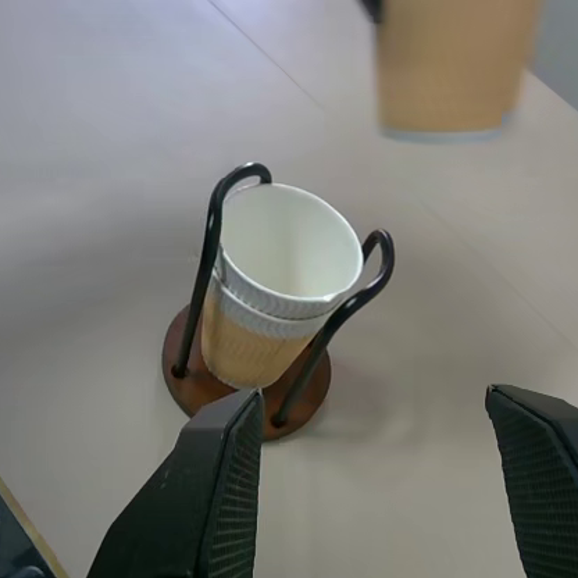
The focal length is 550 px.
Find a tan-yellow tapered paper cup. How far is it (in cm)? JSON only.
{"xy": [250, 346], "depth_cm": 28.3}
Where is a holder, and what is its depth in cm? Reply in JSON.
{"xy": [298, 395], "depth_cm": 30.9}
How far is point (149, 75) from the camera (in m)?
0.463
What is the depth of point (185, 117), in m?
0.452
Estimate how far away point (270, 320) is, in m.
0.260
